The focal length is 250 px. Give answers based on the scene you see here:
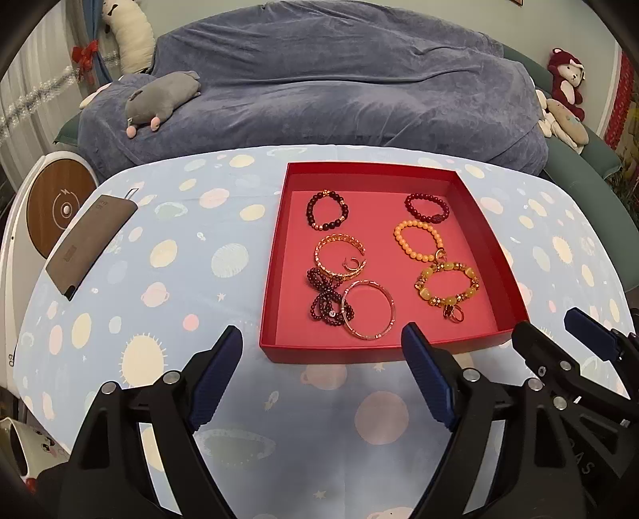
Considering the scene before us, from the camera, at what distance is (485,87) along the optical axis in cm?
79.2

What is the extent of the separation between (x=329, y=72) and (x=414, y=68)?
0.43 m

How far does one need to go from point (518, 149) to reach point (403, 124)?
0.58 m

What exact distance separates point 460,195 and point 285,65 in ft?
3.58

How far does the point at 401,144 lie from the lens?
787mm

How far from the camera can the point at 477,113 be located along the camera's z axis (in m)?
0.76

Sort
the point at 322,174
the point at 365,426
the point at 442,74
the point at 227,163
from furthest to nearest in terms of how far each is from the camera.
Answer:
the point at 442,74
the point at 227,163
the point at 322,174
the point at 365,426

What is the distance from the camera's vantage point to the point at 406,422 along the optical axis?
0.547 ft

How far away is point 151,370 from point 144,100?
1.05 meters

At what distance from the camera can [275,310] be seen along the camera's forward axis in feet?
0.72

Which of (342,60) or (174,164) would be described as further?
(342,60)

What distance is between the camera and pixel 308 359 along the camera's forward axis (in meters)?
0.19

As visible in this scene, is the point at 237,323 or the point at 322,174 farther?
the point at 322,174

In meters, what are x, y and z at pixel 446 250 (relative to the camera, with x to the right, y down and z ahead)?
(0.156, -0.011, 0.275)

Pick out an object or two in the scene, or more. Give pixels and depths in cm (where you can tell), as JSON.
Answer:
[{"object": "shallow red tray", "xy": [276, 255], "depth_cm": 22.6}, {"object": "small ring", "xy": [454, 315]}, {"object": "maroon bracelet", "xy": [426, 208]}, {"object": "thin bangle", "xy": [368, 309]}, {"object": "desk", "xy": [167, 279], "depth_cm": 25.6}, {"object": "dark bead bracelet", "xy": [328, 210]}]

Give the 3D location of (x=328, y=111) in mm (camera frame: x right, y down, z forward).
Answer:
(28, -507, 737)

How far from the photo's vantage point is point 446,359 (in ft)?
0.27

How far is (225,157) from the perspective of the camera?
16.57 inches
